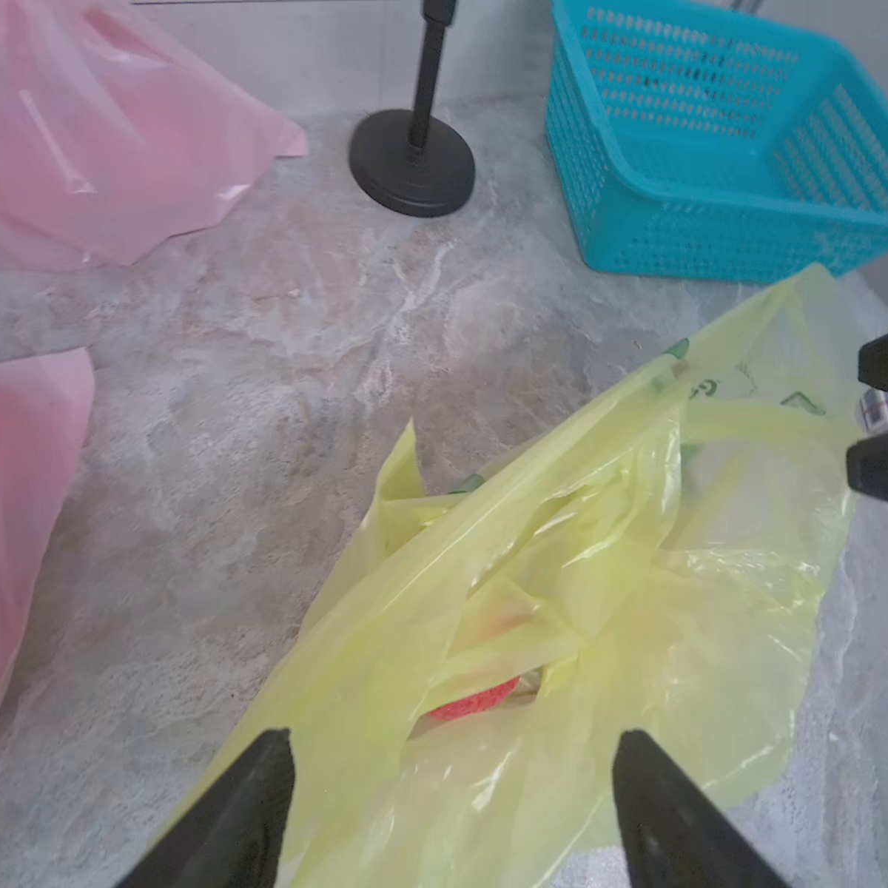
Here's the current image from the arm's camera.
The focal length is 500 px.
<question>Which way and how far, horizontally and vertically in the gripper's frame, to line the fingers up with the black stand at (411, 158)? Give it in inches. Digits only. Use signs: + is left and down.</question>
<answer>(1.6, -4.4)</answer>
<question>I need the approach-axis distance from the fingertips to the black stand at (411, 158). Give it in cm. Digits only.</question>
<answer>42.6</answer>
